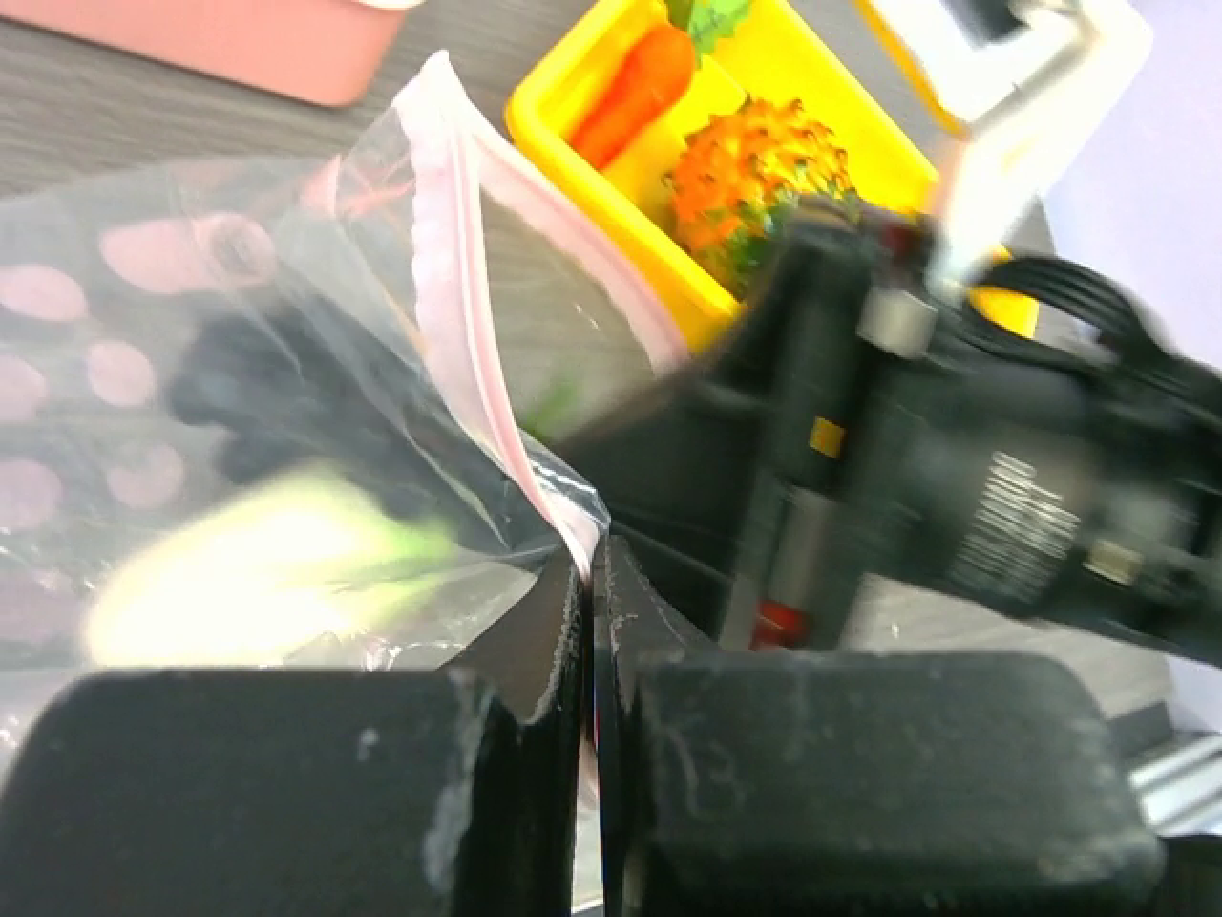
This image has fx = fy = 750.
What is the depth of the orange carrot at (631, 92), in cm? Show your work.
Actual size: about 3.2 cm
Edge pixels: (616, 79), (658, 115)
Size in pixels = sqrt((658 - 616)^2 + (115 - 79)^2) = 55 px
Depth = focal length * actual size / size in pixels = 750 * 3.2 / 55 = 43.6 cm
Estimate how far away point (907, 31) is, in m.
0.13
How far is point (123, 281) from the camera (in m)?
0.29
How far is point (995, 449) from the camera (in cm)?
13.8
